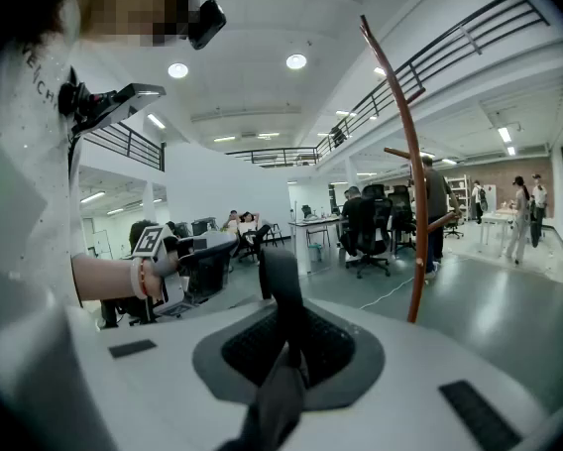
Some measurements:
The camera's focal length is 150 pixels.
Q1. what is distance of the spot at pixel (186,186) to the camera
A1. 416 centimeters

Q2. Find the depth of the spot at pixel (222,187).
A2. 435 centimeters

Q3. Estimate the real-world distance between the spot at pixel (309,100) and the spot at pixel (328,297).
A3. 723 centimeters

